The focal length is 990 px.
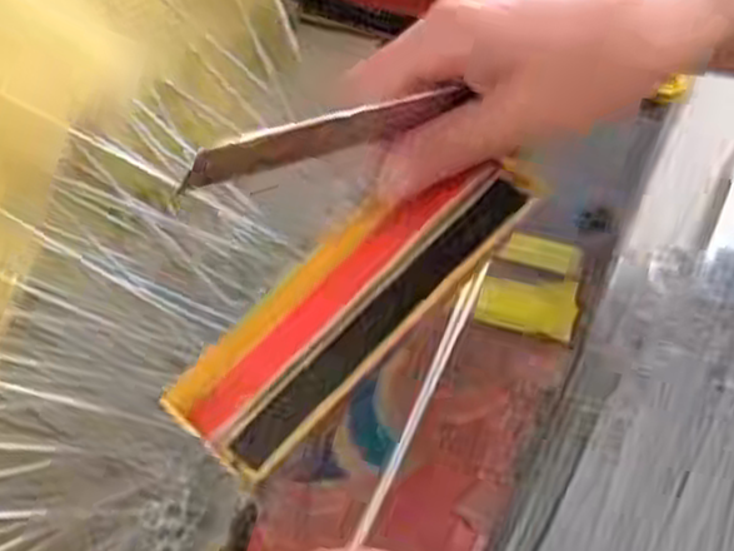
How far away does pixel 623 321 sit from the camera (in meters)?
0.46

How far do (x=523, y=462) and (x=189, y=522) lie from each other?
14.8cm

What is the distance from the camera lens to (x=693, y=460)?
1.429ft

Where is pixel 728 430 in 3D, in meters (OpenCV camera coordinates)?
(0.157, 0.067, 0.439)

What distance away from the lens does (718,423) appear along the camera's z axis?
441 mm

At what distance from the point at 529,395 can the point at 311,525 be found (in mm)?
112

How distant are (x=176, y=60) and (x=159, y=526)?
8.86 inches

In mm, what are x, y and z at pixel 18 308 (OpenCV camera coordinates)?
(-138, 13, 386)

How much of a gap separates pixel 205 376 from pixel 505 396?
0.16 meters

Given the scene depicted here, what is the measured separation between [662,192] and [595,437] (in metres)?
0.18

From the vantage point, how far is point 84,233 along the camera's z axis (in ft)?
1.41

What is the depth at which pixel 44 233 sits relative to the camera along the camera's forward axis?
1.309ft

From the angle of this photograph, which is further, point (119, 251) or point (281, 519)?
point (119, 251)

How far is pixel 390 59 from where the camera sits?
0.35 meters

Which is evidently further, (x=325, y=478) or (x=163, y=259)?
(x=163, y=259)

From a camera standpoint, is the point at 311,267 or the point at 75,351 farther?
the point at 75,351

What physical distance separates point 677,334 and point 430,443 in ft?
0.41

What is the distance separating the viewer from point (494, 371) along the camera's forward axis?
443 millimetres

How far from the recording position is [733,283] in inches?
19.06

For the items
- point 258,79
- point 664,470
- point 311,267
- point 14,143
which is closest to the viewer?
point 311,267

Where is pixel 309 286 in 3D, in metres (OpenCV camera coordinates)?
(-0.020, 0.004, 0.347)

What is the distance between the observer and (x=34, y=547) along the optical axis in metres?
0.40

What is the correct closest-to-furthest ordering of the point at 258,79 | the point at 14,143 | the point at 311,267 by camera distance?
the point at 311,267, the point at 14,143, the point at 258,79
